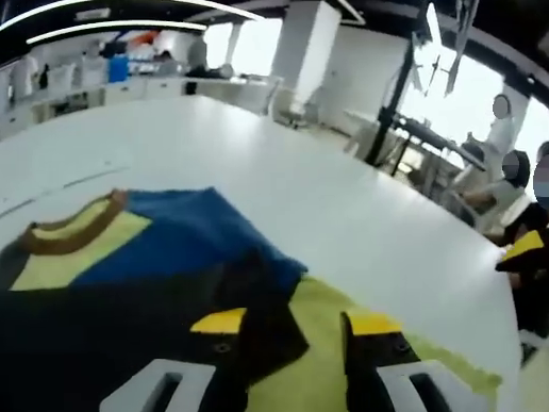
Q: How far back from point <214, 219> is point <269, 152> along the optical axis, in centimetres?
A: Close to 20.1 cm.
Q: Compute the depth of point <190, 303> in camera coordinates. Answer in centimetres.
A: About 13.2 cm from the camera.
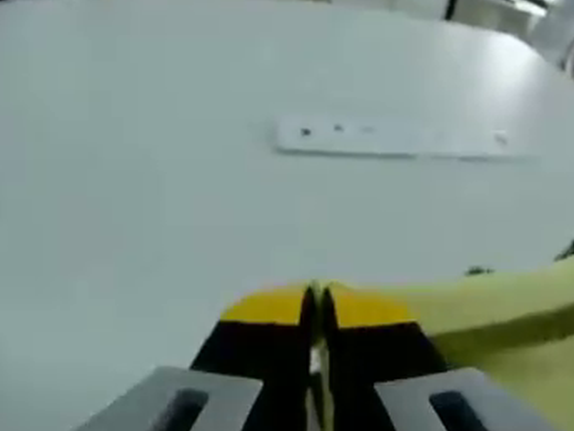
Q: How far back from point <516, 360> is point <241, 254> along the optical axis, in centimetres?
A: Close to 6.3 cm.
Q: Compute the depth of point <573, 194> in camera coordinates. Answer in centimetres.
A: About 28.2 cm from the camera.
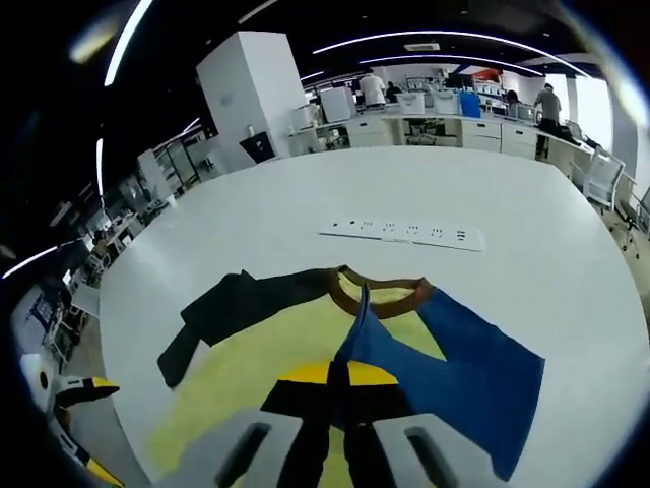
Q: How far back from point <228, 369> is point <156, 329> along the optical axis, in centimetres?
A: Close to 8.6 cm.
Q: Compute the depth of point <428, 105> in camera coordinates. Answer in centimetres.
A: About 169.4 cm from the camera.
